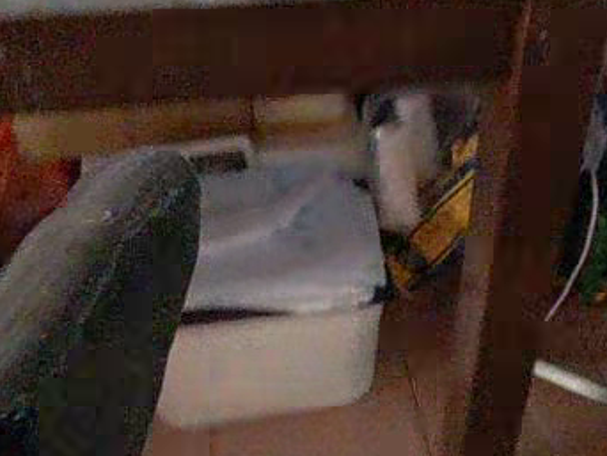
The distance of the surface at column 167, row 68 from the surface at column 109, row 75 is about 34 mm.
The estimated depth of the surface at column 167, row 68 from the camera is 430 mm.
From the lens, the surface at column 87, row 338 is about 70 mm away.
From where the picture was taken, the surface at column 359, row 109 is about 1042 mm away.
Given the surface at column 472, row 309 and the surface at column 109, row 75, the farther one from the lens is the surface at column 472, row 309.
The surface at column 167, row 245 sits 91 mm from the camera.
